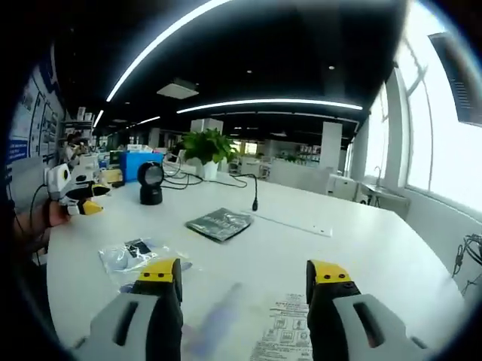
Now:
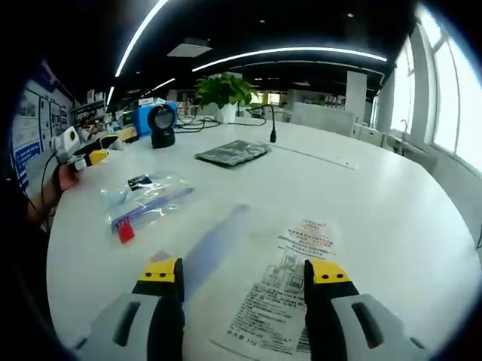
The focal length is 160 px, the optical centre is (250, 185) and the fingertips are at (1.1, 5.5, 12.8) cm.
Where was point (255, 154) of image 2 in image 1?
[241, 227]
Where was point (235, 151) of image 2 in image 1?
[222, 223]
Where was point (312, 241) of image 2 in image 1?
[295, 307]
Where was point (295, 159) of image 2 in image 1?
[276, 231]
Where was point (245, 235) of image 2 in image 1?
[243, 310]
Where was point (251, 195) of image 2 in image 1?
[243, 272]
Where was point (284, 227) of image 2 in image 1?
[273, 301]
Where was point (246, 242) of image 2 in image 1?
[245, 314]
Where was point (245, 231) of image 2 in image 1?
[242, 306]
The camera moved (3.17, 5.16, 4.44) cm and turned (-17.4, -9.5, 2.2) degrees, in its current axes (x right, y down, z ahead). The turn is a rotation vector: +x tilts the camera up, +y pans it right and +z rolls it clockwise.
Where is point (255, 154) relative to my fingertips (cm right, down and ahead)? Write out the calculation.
Same point in image 1: (241, 227)
Lens distortion: too large to triangulate
Estimated depth: about 34.3 cm
Right of the camera: about 1.1 cm
Down from the camera: about -6.8 cm
From the fingertips = (right, down, depth) - fingertips = (1.1, -6.8, 34.3) - (1.1, 5.5, 12.8) = (0.0, -12.3, 21.5) cm
Between the fingers? no
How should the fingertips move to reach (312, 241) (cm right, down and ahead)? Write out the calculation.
Same point in image 1: (295, 307)
Lens distortion: too large to triangulate
Estimated depth: about 14.1 cm
Right of the camera: about 6.0 cm
Down from the camera: about 5.5 cm
From the fingertips = (right, down, depth) - fingertips = (6.0, 5.5, 14.1) - (1.1, 5.5, 12.8) = (4.9, 0.0, 1.3) cm
Between the fingers? maybe
